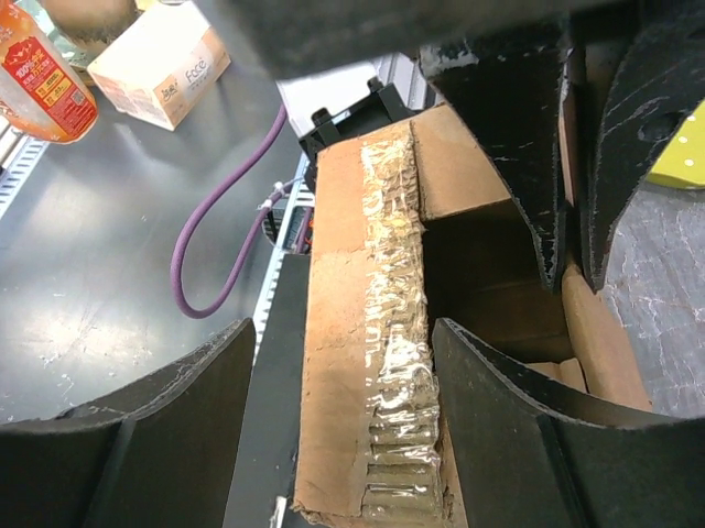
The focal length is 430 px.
Give the straight-line distance between the box at (x=155, y=72) and the tool tip. (in centimeters) Roughly 44.1 centimetres
